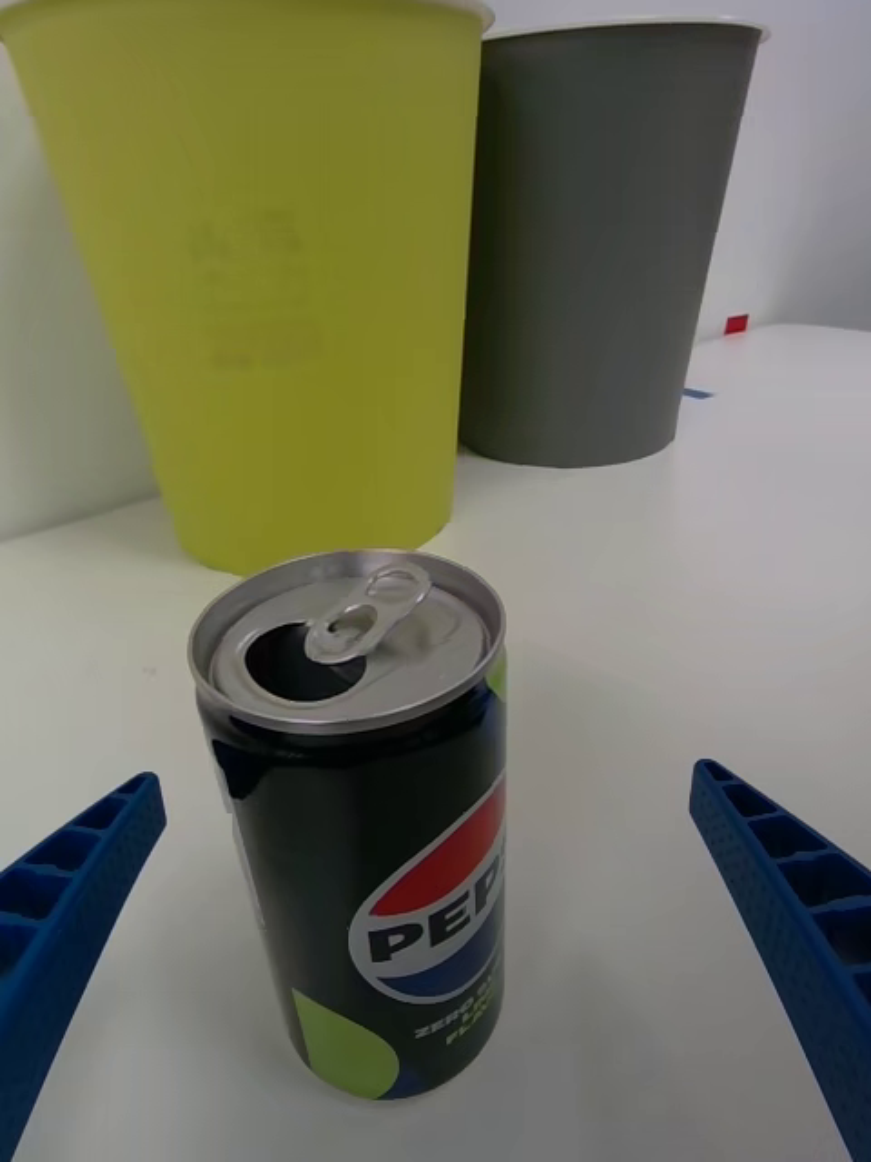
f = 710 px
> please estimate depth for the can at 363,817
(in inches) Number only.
4.1
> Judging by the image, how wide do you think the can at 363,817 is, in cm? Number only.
4.8
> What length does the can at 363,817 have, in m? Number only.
0.113
